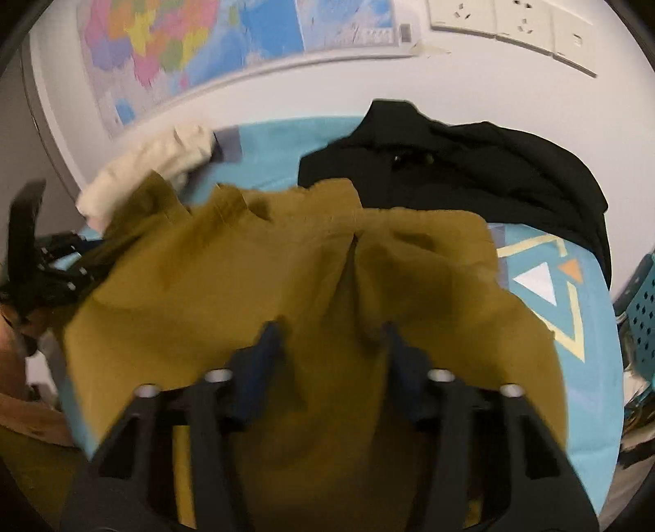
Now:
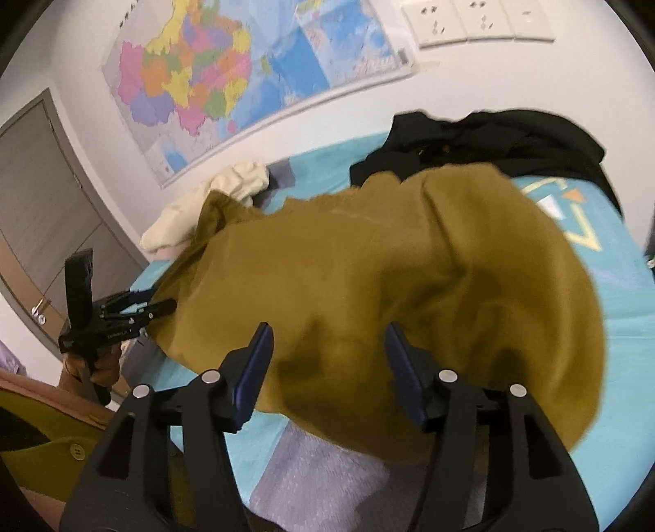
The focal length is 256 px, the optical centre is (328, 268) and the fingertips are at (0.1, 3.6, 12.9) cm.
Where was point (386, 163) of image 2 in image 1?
[348, 162]
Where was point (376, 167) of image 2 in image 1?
[331, 166]
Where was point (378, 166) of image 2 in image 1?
[334, 166]
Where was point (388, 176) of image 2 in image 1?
[343, 188]
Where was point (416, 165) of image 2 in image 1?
[384, 174]
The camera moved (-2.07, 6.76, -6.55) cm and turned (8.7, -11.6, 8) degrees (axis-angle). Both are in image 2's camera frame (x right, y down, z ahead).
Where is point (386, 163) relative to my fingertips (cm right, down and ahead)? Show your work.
Match in image 1: (348, 162)
Lens distortion: too large to triangulate
Depth by eye ≈ 31.5 cm
Right of the camera ≈ 7.7 cm
Down from the camera ≈ -14.1 cm
Offset = (right, down, depth) − fingertips = (7.7, -14.1, 31.5) − (0.1, 3.6, 12.9) = (7.6, -17.7, 18.6) cm
Between the fingers? no
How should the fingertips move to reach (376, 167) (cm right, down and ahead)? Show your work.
Match in image 1: (331, 166)
Lens distortion: too large to triangulate
Depth by eye ≈ 32.3 cm
Right of the camera ≈ 6.4 cm
Down from the camera ≈ -13.7 cm
Offset = (right, down, depth) − fingertips = (6.4, -13.7, 32.3) − (0.1, 3.6, 12.9) = (6.3, -17.3, 19.4) cm
Between the fingers? no
